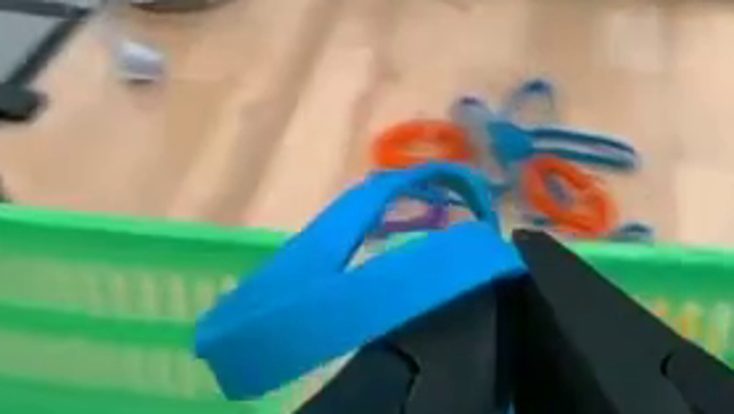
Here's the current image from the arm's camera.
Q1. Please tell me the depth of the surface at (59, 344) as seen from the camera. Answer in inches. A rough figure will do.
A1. The z-distance from the camera to the surface at (59, 344) is 9 inches.

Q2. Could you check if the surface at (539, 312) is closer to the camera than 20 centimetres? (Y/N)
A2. Y

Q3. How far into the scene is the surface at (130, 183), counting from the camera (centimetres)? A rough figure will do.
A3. From the lens, the surface at (130, 183) is about 50 centimetres away.

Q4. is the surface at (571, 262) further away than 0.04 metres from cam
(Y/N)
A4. Y

